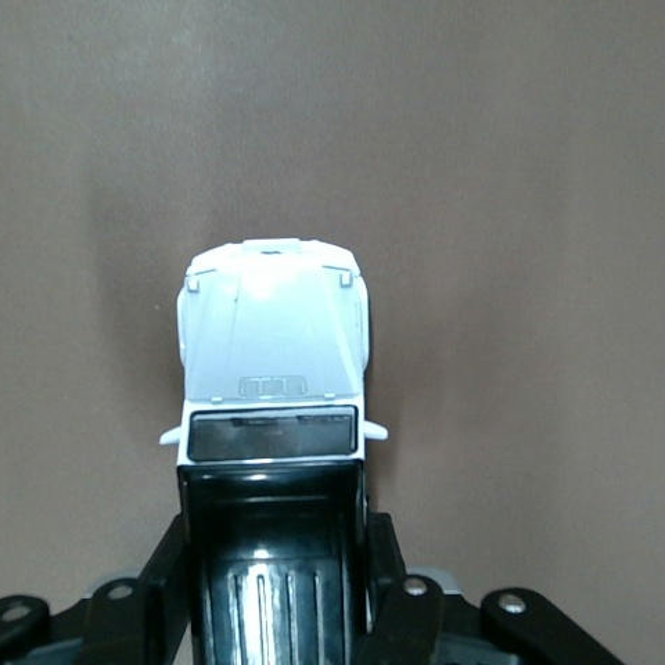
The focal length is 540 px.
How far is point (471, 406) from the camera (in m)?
0.174
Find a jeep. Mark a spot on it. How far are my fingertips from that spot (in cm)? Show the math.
Where the fingertips would meet: at (283, 541), depth ≈ 16.4 cm
Jeep: at (272, 348), depth ≈ 13.5 cm
Forward = object depth − fingertip depth = 13.5 − 16.4 = -2.9 cm
Right of the fingertips ≈ -0.1 cm
Down from the fingertips ≈ -6.0 cm
Total distance = √(forward² + right² + down²) = √((-2.9)² + (-0.1)² + (-6.0)²) = 6.7 cm
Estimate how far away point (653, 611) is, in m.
0.190
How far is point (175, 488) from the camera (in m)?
0.171
